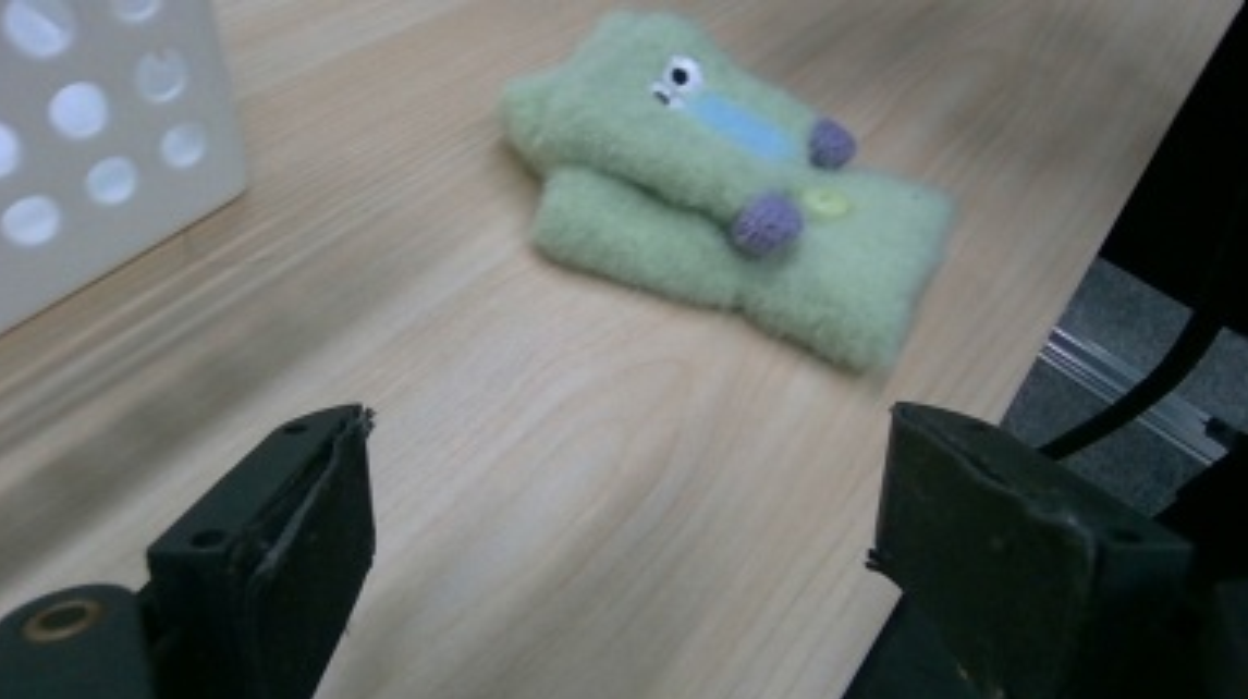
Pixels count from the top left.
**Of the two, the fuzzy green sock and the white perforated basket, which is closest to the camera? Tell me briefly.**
Going with the white perforated basket.

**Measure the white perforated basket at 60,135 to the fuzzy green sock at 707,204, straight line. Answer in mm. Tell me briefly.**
About 123 mm apart.

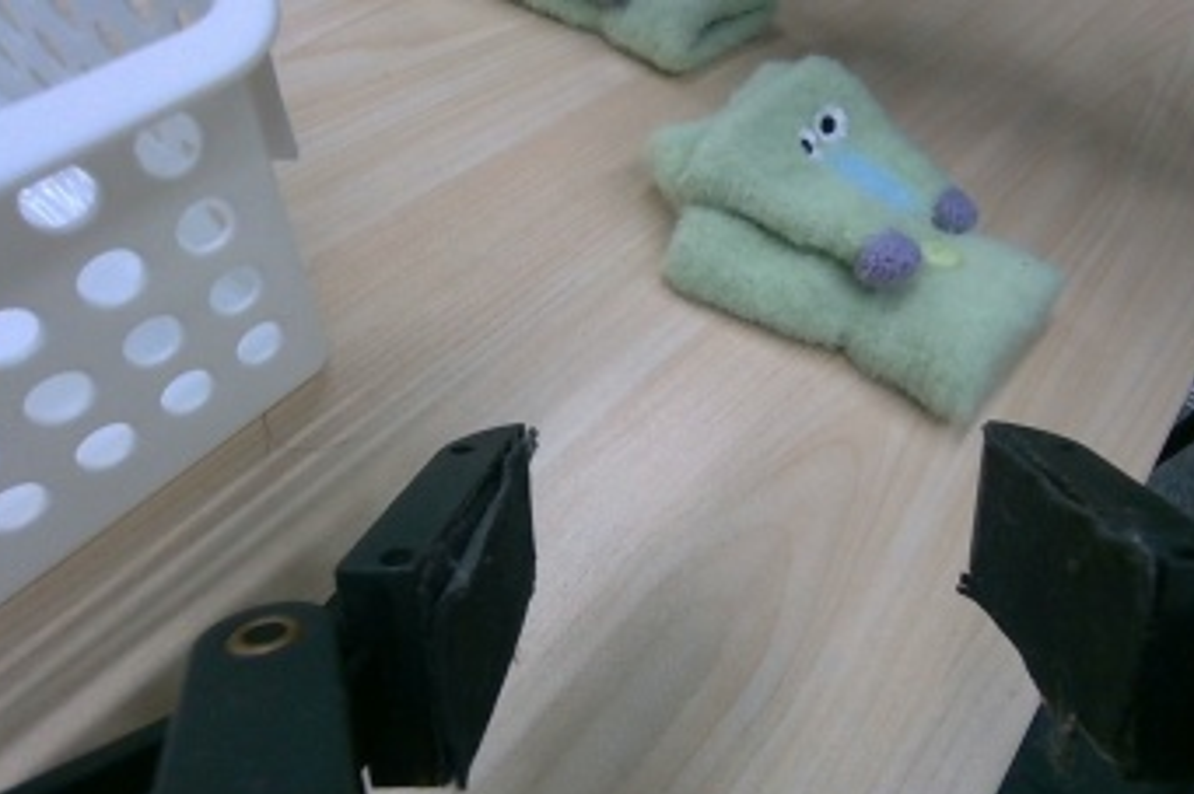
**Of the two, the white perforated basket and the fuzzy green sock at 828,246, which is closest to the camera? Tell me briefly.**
Going with the white perforated basket.

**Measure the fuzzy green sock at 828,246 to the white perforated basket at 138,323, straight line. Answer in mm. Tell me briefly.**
About 142 mm apart.

